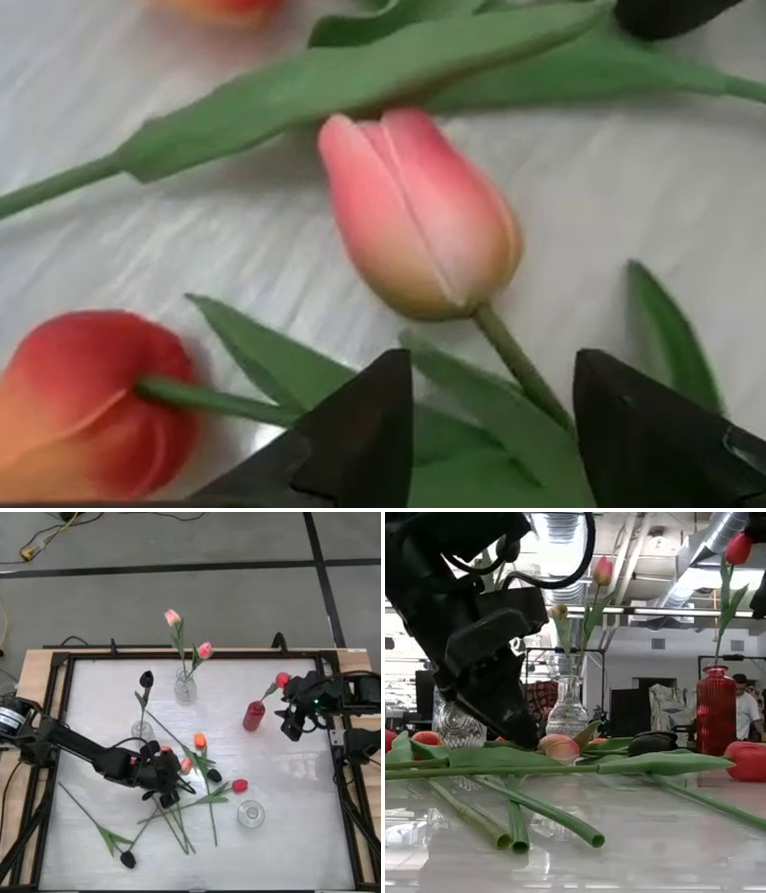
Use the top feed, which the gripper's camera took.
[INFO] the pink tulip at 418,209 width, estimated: 29 millimetres
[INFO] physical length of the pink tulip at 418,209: 48 millimetres
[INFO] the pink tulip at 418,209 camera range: 112 millimetres
